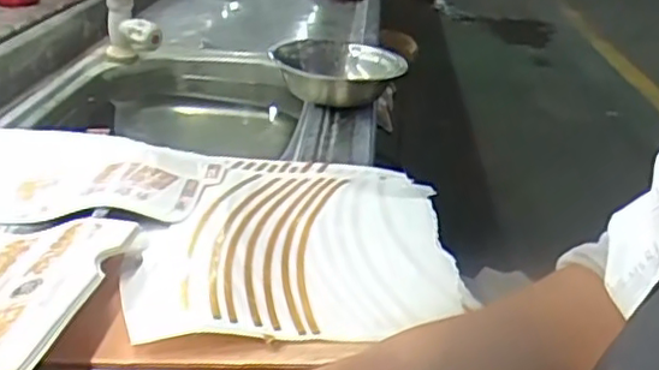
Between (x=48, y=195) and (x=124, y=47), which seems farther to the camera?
(x=124, y=47)

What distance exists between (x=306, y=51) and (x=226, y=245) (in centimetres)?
44.3

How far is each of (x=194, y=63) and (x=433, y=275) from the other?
26.72 inches

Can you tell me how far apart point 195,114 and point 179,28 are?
42.4 cm

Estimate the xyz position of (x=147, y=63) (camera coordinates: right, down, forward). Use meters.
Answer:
(-0.265, -0.178, 1.078)

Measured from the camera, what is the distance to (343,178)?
0.676m

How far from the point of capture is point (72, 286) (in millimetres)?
463

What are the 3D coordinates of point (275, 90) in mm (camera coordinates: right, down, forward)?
(-81, -142, 1112)

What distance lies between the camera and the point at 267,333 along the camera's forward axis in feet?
1.500

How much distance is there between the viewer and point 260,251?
53.9cm

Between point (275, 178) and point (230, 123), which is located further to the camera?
point (230, 123)

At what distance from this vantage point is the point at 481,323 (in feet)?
1.025

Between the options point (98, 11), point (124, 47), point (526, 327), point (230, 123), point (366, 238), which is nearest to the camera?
point (526, 327)

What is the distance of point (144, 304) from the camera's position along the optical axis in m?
0.509

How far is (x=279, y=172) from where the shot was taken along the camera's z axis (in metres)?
0.689

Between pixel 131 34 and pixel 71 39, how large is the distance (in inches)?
6.16

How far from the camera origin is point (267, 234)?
1.853 feet

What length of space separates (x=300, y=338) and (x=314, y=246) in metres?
0.107

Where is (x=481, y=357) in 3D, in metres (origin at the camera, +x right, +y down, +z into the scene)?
(0.057, 0.064, 0.275)

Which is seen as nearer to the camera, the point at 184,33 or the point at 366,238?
the point at 366,238

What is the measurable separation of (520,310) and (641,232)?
2.61 inches

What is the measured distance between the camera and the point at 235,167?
68.8 centimetres

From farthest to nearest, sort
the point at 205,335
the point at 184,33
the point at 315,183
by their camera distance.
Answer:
the point at 184,33, the point at 315,183, the point at 205,335
